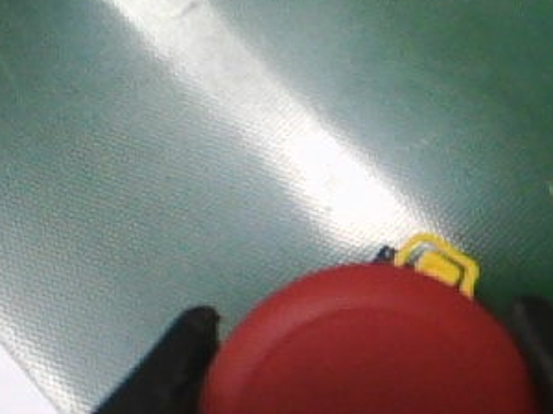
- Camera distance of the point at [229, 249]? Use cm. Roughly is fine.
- Roughly 18 cm
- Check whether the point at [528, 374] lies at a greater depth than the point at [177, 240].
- No
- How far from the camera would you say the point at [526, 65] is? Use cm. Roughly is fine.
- Roughly 17 cm
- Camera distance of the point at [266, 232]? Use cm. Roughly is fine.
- Roughly 18 cm
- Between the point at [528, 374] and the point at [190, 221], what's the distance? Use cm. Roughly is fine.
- Roughly 10 cm
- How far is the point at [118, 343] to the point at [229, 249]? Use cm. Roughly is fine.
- Roughly 3 cm
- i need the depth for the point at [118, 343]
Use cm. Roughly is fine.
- Roughly 18 cm
